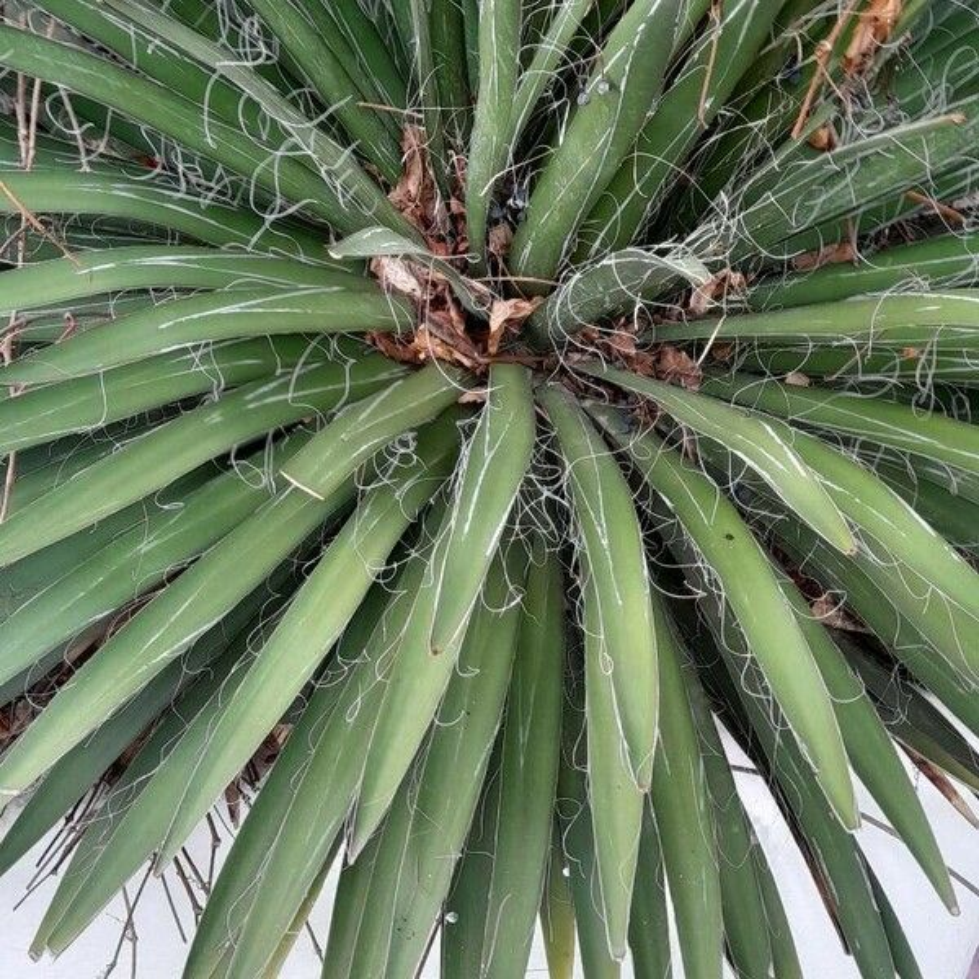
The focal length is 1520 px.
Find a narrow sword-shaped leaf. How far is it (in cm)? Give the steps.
Pixel: (307, 632)
Endpoints: (157, 863), (454, 413)
Size in the image = sqrt((454 - 157)**2 + (863 - 413)**2) = 539 px
Actual size ~ 21.0 cm
Distance = focal length * actual size / size in the image = 1520 * 21.0 / 539 = 59.2 cm
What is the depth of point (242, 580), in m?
0.61
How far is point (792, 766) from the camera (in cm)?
69.4
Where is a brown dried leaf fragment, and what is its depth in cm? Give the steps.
Pixel: (508, 318)
Endpoints: (487, 353), (537, 296)
Size in the image = sqrt((537 - 487)**2 + (353 - 296)**2) = 76 px
Actual size ~ 3.2 cm
Distance = focal length * actual size / size in the image = 1520 * 3.2 / 76 = 64.0 cm
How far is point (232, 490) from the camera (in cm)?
64.7
